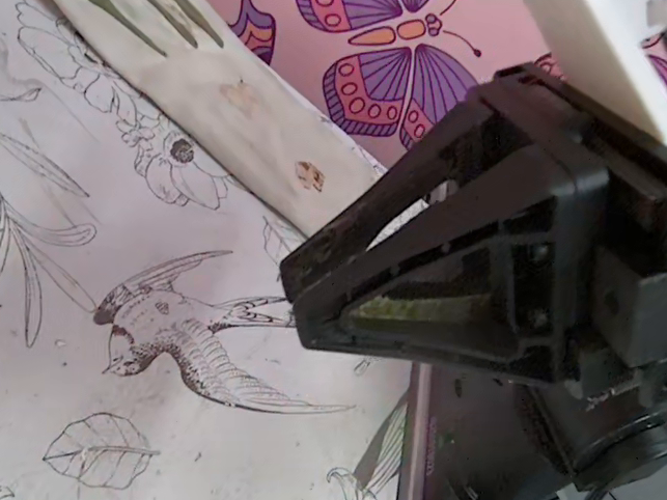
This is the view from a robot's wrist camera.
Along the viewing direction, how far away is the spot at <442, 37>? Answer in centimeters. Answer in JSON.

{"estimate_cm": 60.2}

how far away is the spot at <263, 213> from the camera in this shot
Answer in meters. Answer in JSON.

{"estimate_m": 0.467}

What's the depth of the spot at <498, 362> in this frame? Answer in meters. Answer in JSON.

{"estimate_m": 0.207}

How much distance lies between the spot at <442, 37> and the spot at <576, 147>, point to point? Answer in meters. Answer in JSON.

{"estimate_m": 0.438}

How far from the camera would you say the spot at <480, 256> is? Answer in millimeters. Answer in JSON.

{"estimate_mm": 197}

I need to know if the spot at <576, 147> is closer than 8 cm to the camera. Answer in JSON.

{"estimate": false}

